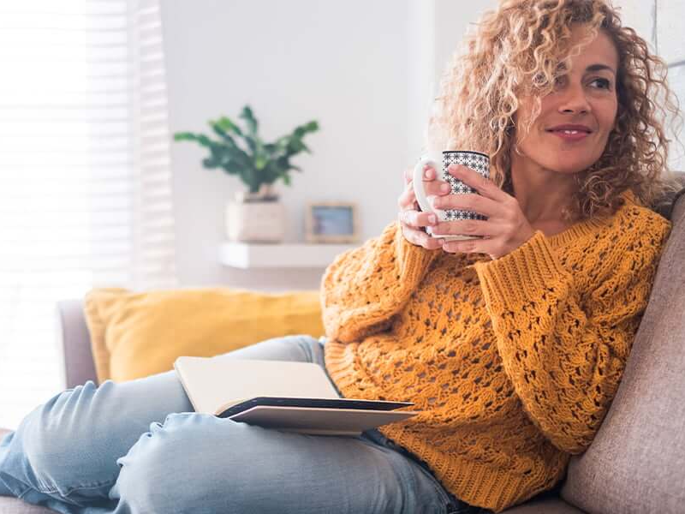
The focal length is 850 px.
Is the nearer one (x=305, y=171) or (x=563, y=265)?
(x=563, y=265)

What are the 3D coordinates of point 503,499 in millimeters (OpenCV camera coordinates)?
(228, 343, 1219)

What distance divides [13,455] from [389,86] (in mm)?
2246

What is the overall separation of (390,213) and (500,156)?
1835mm

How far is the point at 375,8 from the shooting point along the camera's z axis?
10.4ft

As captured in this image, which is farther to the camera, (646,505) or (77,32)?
(77,32)

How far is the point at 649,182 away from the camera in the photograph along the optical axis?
1352 mm

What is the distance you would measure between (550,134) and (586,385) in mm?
388

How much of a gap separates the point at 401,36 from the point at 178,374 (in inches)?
84.6

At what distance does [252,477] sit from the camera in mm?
1045

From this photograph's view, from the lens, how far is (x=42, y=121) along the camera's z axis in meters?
2.68

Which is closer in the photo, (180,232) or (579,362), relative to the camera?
(579,362)

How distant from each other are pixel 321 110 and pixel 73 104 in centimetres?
91

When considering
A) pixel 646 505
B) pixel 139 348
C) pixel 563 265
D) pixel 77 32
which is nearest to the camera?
pixel 646 505

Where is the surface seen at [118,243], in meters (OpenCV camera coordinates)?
(-0.73, -0.04, 2.78)

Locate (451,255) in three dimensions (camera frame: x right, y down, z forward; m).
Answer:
(0.17, 0.00, 1.36)

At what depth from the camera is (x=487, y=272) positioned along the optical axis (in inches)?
46.4

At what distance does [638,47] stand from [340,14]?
6.16 ft

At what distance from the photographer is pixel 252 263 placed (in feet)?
9.29

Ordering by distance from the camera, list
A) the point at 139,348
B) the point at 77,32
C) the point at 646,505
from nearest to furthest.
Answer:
the point at 646,505 < the point at 139,348 < the point at 77,32

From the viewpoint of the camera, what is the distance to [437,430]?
123cm

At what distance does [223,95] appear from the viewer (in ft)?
10.0

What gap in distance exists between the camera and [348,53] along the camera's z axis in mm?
3176
